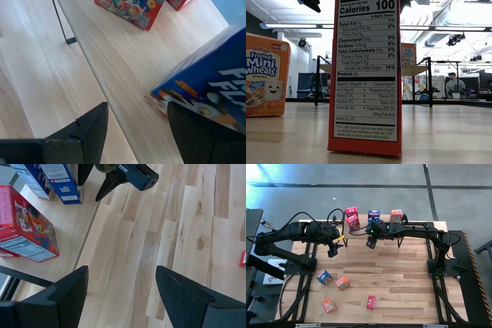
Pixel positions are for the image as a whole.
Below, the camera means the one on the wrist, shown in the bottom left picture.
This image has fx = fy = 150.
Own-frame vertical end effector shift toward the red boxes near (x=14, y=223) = up
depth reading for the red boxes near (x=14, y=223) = 6.9 inches
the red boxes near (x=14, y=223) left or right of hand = left
